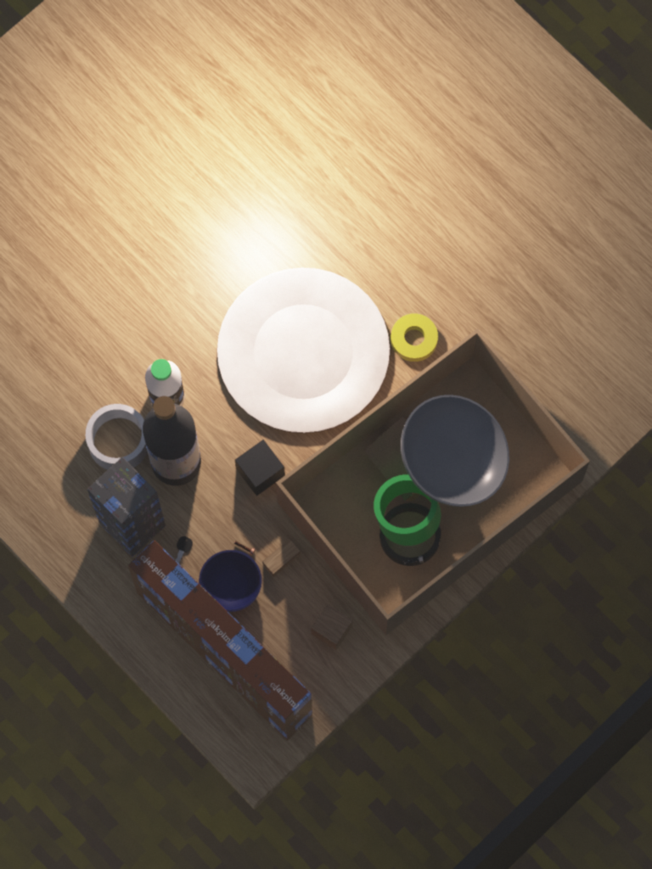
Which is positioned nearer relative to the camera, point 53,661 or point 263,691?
point 263,691

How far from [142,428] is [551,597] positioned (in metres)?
1.054

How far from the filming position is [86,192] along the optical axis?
13.490 feet

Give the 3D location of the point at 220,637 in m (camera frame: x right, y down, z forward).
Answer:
(-0.149, 0.287, 3.729)

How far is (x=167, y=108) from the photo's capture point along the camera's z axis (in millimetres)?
4149

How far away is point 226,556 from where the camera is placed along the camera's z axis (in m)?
3.930

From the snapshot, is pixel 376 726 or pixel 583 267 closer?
pixel 583 267

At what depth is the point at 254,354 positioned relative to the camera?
13.243 feet

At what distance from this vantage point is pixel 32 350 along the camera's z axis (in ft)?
13.264

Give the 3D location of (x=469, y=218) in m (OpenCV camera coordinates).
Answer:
(0.222, -0.335, 4.099)

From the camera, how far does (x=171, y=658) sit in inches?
154.13

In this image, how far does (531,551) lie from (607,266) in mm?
808

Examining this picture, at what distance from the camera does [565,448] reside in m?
3.920

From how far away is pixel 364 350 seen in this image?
4.032m

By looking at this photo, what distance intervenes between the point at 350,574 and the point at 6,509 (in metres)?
0.543

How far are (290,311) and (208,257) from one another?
155 millimetres

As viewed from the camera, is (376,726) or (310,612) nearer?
(310,612)
